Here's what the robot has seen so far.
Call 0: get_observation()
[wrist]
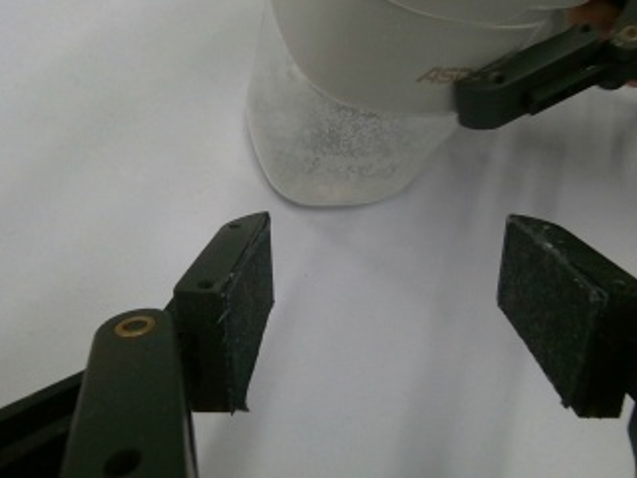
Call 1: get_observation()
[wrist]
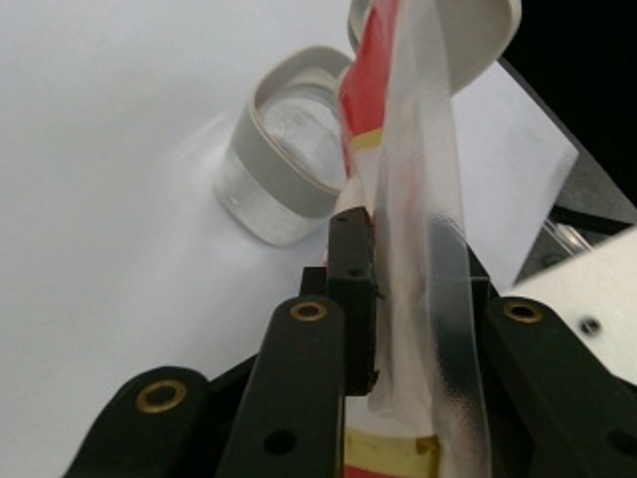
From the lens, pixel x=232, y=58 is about 323 millimeters away.
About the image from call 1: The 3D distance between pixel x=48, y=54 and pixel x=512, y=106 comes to 387 millimeters.
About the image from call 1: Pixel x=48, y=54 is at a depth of 276 millimeters.
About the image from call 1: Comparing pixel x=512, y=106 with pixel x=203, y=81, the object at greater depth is pixel x=512, y=106.
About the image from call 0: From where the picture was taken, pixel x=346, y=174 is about 180 millimeters away.
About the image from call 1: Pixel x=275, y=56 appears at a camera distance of 337 millimeters.
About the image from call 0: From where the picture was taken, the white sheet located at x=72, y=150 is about 172 millimeters away.
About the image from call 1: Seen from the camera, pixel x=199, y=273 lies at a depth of 273 millimeters.
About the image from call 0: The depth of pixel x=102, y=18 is 201 millimeters.
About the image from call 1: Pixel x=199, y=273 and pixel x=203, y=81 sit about 138 millimeters from each other.
